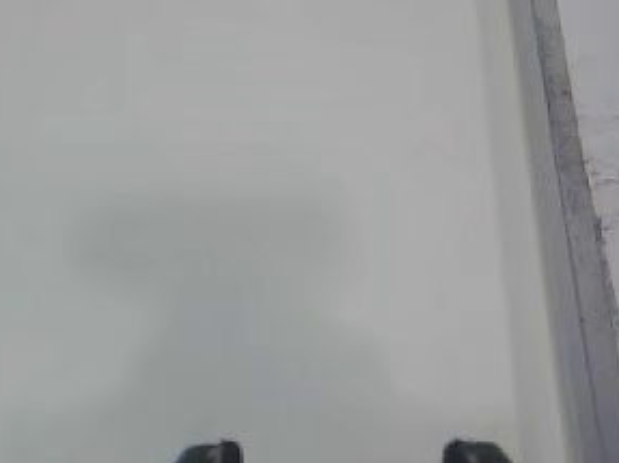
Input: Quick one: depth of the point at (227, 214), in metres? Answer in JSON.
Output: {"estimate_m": 0.408}
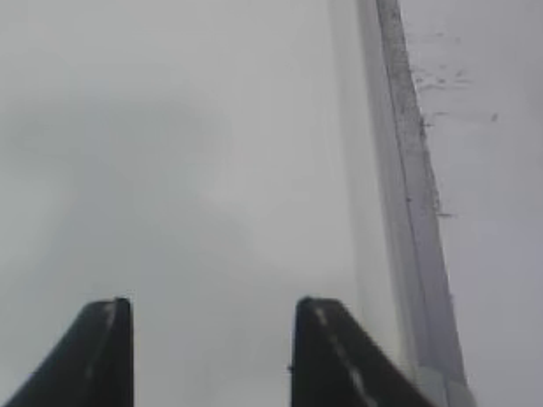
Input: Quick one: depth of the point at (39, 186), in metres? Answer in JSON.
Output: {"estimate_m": 0.377}
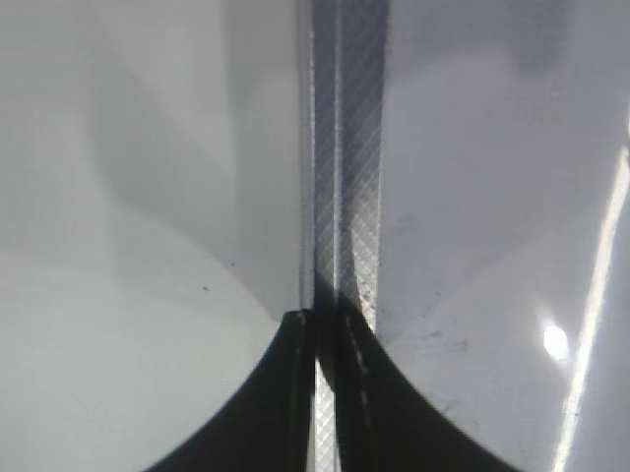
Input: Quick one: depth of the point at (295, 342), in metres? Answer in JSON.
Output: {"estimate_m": 0.098}
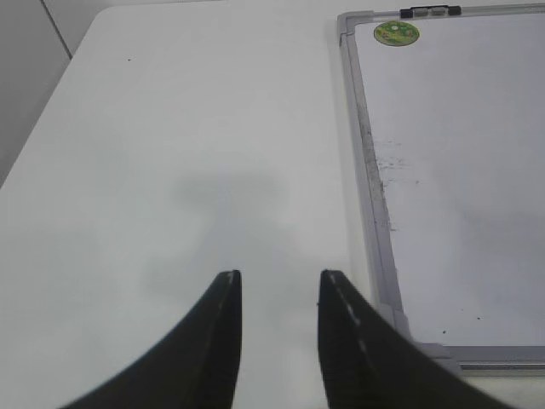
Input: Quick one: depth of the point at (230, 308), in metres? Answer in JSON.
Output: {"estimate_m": 0.095}
